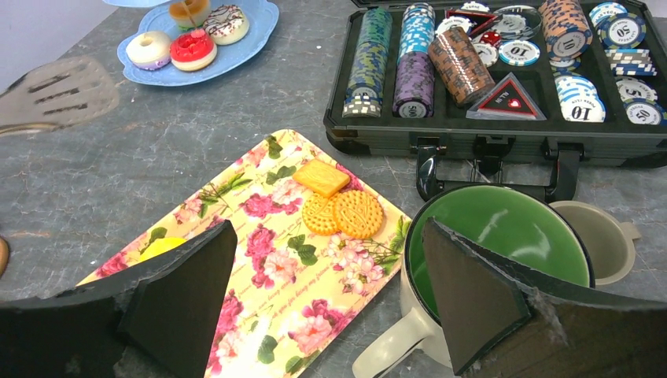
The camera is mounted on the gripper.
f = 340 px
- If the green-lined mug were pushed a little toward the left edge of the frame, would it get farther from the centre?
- No.
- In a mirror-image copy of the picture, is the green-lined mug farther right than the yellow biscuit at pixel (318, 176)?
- No.
